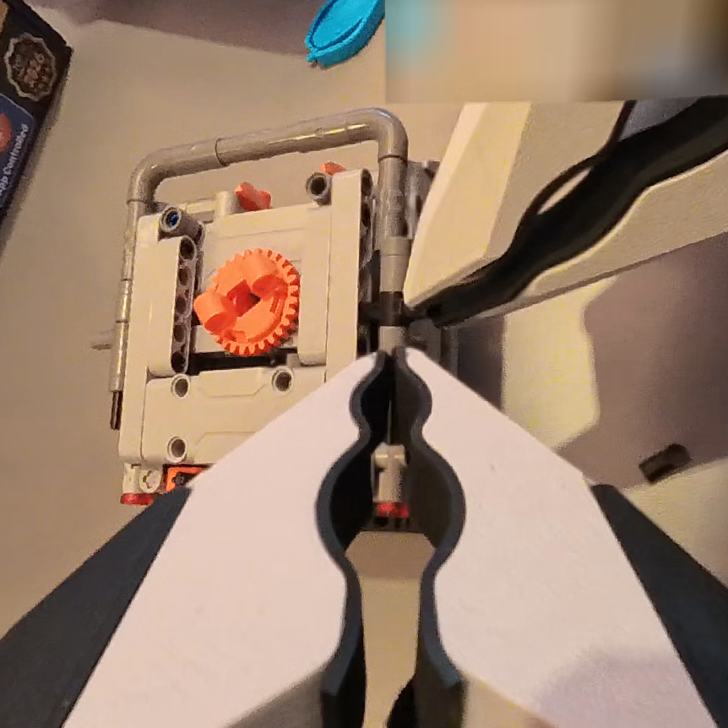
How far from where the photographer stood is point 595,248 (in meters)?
0.12

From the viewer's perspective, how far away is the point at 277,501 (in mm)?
92

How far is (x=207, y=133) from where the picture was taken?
0.34 m

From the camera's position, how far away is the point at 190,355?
18.7 centimetres

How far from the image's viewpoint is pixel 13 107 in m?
0.38

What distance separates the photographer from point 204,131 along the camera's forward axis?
346 mm

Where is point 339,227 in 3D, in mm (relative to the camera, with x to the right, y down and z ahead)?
(-5, -32, 170)

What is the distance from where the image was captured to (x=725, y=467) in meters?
0.22

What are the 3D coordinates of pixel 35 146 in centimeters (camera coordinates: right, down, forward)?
(-17.8, -11.5, 39.3)

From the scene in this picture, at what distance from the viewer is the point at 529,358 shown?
0.836ft

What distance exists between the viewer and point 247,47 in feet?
1.14
